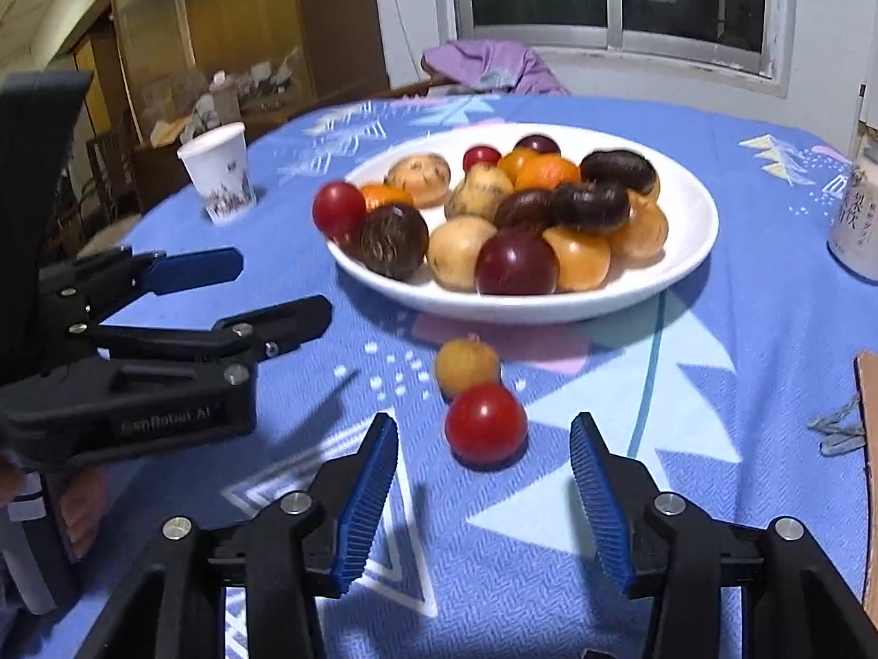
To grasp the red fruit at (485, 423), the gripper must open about 31 mm.
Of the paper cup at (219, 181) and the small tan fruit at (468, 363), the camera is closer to the small tan fruit.
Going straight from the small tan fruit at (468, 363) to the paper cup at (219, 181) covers 321 mm.
